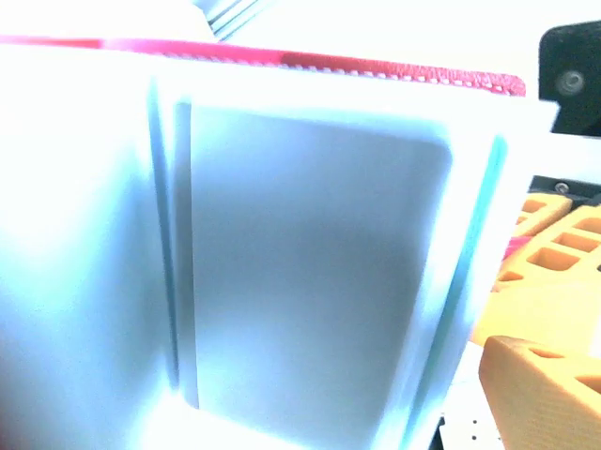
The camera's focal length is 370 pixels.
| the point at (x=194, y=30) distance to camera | 25 inches |
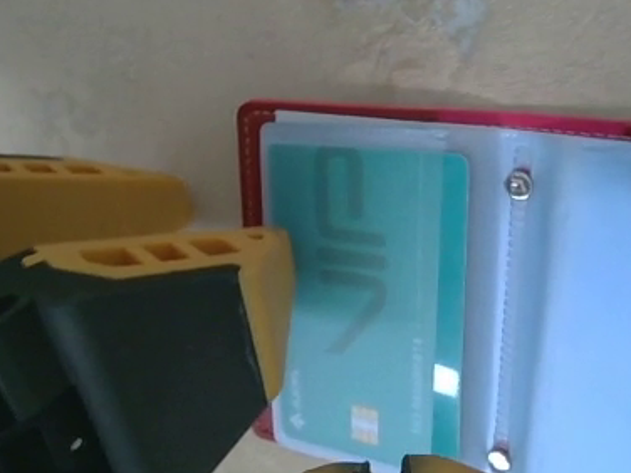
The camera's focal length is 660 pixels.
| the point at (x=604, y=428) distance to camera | 6 inches |
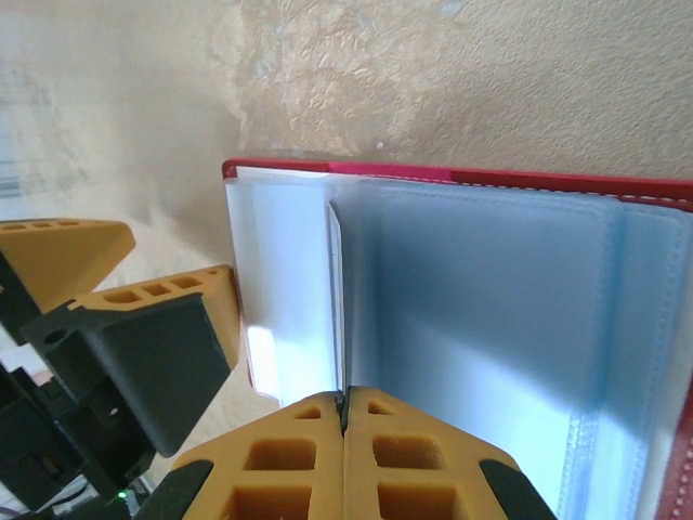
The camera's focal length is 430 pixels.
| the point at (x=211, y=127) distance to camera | 7 inches |
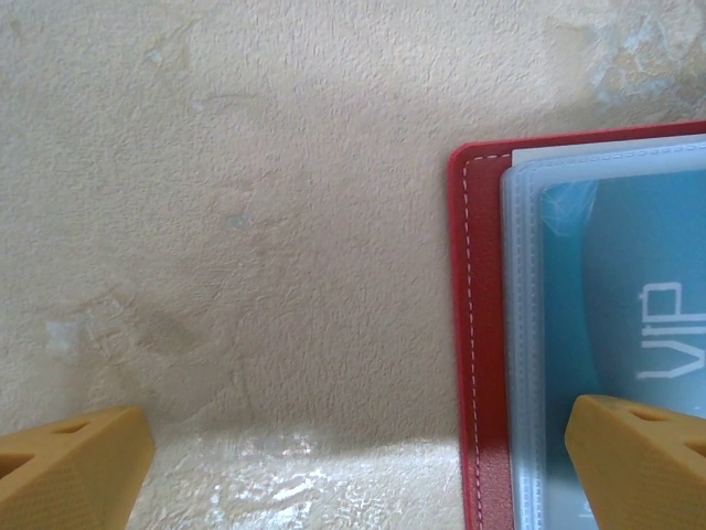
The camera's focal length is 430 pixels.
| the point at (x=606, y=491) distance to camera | 3 inches |
